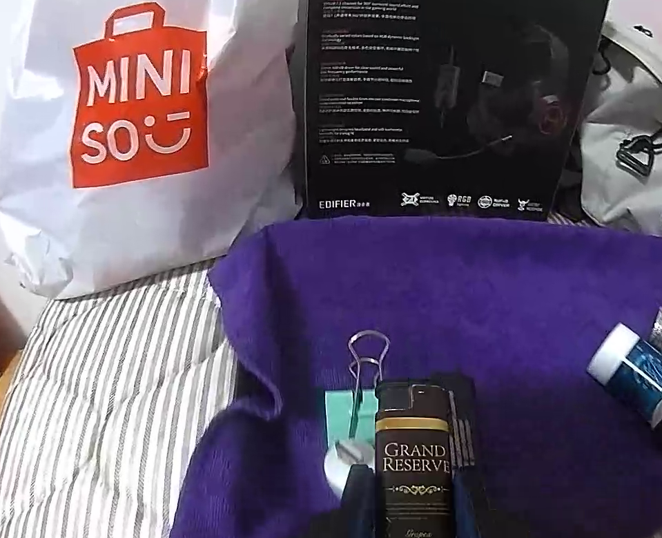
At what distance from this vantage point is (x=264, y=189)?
0.302 m

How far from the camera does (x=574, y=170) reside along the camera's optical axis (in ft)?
1.136

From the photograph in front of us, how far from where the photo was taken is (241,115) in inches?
9.50

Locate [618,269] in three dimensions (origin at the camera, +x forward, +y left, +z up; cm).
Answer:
(27.1, -21.5, 1.0)

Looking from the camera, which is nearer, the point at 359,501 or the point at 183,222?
the point at 359,501

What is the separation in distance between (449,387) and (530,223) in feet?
0.480

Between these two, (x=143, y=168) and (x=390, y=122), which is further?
(x=390, y=122)

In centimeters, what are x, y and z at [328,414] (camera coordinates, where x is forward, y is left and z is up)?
(18.3, 0.2, -6.4)

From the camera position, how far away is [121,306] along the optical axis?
0.284m

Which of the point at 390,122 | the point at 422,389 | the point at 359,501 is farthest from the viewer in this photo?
the point at 390,122

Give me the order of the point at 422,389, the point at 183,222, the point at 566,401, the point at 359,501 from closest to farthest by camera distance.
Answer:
the point at 359,501
the point at 422,389
the point at 566,401
the point at 183,222

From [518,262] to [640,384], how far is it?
0.410ft

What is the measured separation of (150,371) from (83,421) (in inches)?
2.08

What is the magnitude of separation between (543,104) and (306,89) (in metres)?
0.173

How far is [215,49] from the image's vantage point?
20.0 centimetres

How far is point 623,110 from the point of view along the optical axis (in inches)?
10.74

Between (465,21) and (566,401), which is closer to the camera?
(566,401)

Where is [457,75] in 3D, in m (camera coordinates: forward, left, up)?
(0.271, -0.080, 0.141)

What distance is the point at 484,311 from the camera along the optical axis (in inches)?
9.86

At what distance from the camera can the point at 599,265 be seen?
0.894 ft

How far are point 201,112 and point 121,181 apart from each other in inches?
2.43

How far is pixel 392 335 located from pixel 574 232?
0.160m

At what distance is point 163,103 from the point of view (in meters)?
0.206
